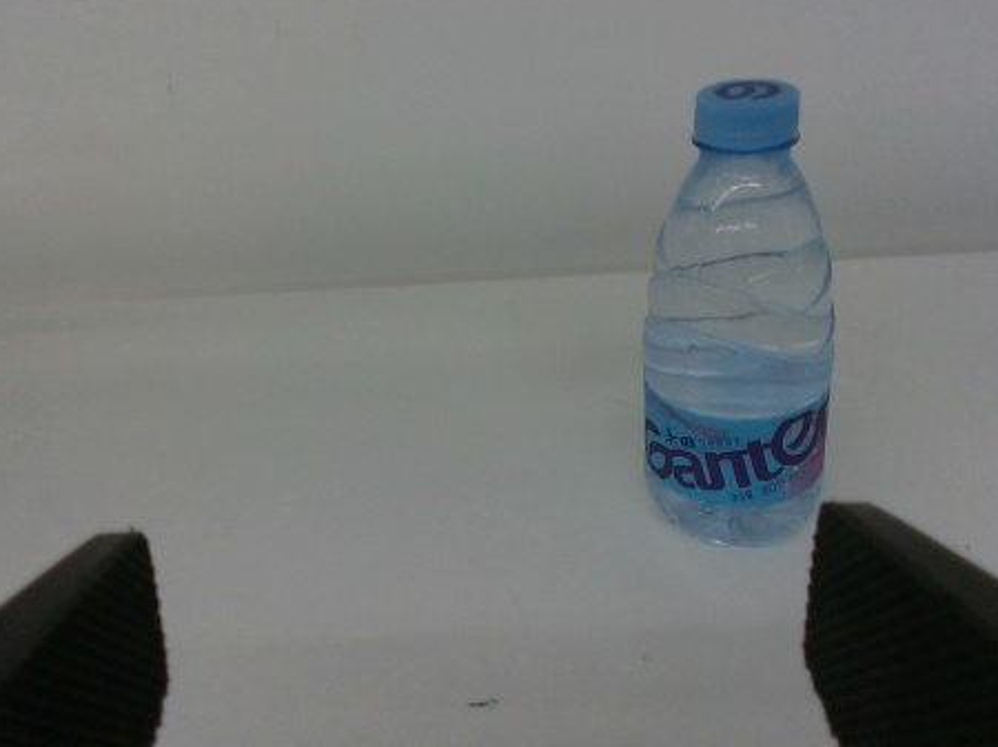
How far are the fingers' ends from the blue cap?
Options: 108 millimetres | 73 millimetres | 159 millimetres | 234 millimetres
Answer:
234 millimetres
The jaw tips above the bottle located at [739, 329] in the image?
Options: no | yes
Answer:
no
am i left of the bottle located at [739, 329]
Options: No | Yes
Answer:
Yes
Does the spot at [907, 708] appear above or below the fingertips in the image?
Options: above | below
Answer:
below
